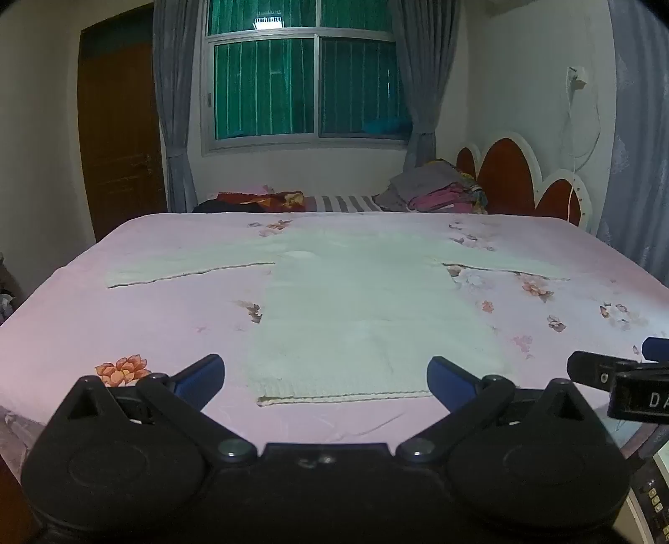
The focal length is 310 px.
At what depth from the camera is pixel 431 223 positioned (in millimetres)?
912

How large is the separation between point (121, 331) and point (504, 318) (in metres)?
0.643

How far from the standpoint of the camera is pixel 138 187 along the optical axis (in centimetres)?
205.4

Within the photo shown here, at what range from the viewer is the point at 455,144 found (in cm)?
215.9

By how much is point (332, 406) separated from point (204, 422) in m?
0.283

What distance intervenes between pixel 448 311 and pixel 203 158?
2181mm

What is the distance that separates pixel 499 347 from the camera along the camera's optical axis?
412mm

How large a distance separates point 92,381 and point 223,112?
7.959ft

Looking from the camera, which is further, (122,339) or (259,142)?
(259,142)

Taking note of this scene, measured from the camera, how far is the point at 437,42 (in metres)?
1.708

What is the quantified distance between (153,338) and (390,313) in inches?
14.73

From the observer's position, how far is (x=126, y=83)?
1.639 m

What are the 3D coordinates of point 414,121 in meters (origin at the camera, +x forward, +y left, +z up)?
(2.033, -0.642, 1.209)

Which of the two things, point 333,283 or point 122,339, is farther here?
point 333,283

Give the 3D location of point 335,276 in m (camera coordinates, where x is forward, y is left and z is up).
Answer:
(0.596, -0.014, 0.014)

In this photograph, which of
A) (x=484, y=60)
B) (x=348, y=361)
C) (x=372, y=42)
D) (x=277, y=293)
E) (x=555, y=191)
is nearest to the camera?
(x=348, y=361)

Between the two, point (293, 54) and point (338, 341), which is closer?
point (338, 341)

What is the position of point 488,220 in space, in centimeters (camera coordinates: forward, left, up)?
(96.5, -55.5, 22.1)

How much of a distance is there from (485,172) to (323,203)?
1.137m

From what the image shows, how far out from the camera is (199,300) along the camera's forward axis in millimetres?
511

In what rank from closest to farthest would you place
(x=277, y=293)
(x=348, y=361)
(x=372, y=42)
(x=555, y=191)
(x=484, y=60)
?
(x=348, y=361) → (x=277, y=293) → (x=555, y=191) → (x=484, y=60) → (x=372, y=42)

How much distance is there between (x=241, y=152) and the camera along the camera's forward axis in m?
2.104

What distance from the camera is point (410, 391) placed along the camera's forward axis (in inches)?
13.51
